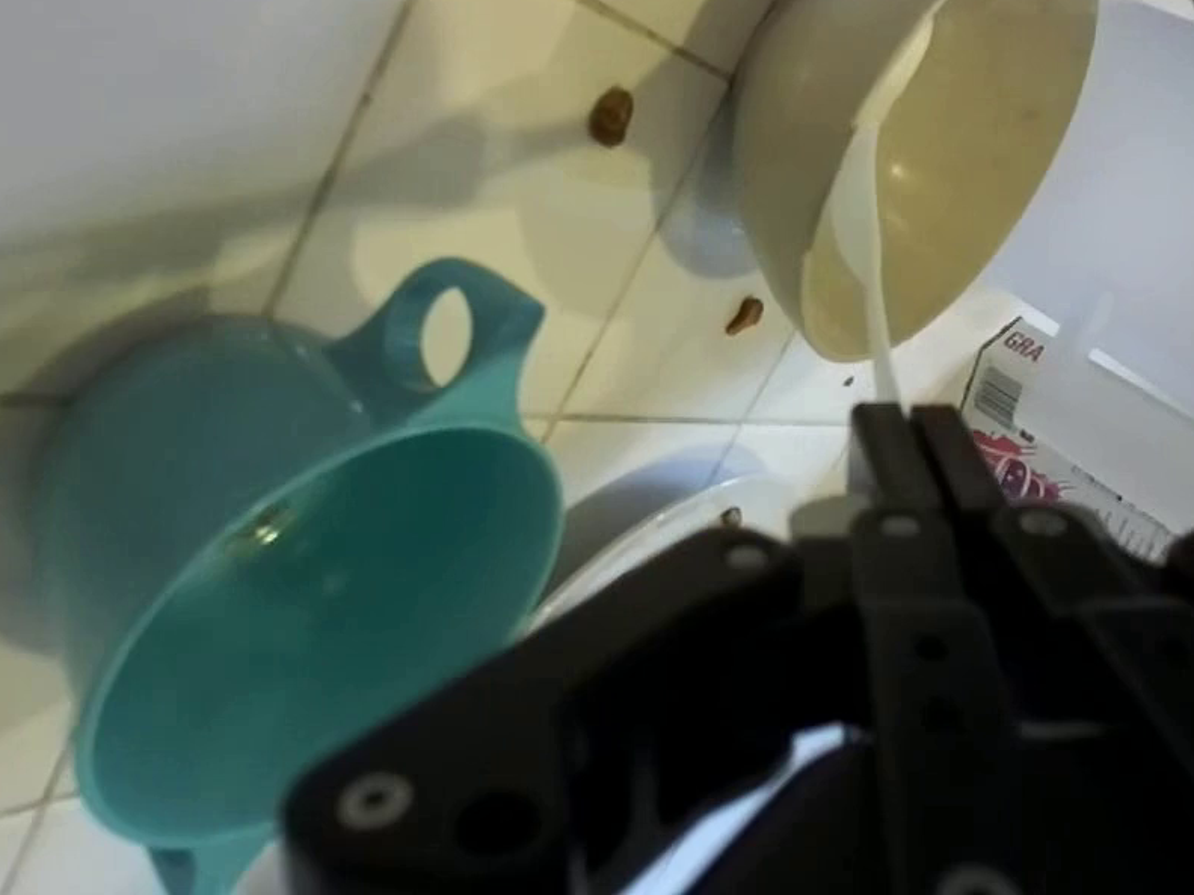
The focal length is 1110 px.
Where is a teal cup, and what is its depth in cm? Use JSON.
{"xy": [316, 467], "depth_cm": 17.6}
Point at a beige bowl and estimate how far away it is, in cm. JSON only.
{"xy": [1013, 97], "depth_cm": 33.4}
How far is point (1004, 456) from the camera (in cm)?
61.9
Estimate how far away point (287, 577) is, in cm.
25.5
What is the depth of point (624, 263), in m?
0.31
